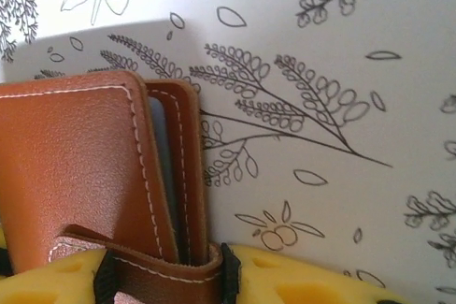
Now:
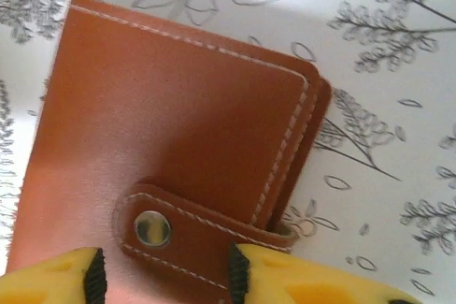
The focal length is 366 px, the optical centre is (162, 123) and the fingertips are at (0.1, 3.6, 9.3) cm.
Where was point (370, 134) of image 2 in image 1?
[337, 108]
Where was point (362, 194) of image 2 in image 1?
[343, 189]
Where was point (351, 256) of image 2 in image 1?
[348, 270]
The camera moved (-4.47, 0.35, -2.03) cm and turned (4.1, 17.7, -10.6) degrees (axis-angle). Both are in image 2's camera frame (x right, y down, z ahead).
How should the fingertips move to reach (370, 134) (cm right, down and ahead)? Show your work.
Match in image 1: (337, 108)
Lens distortion: small
Without the rotation = (337, 108) rotated by (-4.1, -17.7, 10.6) degrees = (211, 154)
Shift in x = 211 − 370 = -159 px
Pixels from centre = 211 − 162 = 49 px
Depth = (focal length × move right − pixels from centre × move ahead) ÷ shift = (366 × (-4.47) − 49 × (-2.03)) ÷ (-159) = (-1636.02 − (-99.47)) ÷ (-159) = -1536.55 ÷ (-159) = 9.7 cm
Right of the camera = (x − centre x) × depth ÷ focal length = (370 − 162) × 9.7 ÷ 366 = 5.5 cm
Down from the camera = (y − centre y) × depth ÷ focal length = (134 − 123) × 9.7 ÷ 366 = 0.3 cm
Offset = (right, down, depth) − fingertips = (5.5, 0.3, 9.7) − (0.1, 3.6, 9.3) = (5.4, -3.3, 0.4) cm
If I closed now, would that point be between the fingertips? no
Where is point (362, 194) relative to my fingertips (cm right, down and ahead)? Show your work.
Match in image 1: (343, 189)
Lens distortion: small
Without the rotation = (343, 189) rotated by (-4.1, -17.7, 10.6) degrees = (204, 229)
Shift in x = 204 − 362 = -158 px
Pixels from centre = 204 − 162 = 42 px
Depth = (focal length × move right − pixels from centre × move ahead) ÷ shift = (366 × (-4.47) − 42 × (-2.03)) ÷ (-158) = (-1636.02 − (-85.26)) ÷ (-158) = -1550.76 ÷ (-158) = 9.8 cm
Right of the camera = (x − centre x) × depth ÷ focal length = (362 − 162) × 9.8 ÷ 366 = 5.4 cm
Down from the camera = (y − centre y) × depth ÷ focal length = (194 − 123) × 9.8 ÷ 366 = 1.9 cm
Offset = (right, down, depth) − fingertips = (5.4, 1.9, 9.8) − (0.1, 3.6, 9.3) = (5.3, -1.7, 0.5) cm
If I closed now, would that point be between the fingertips? no
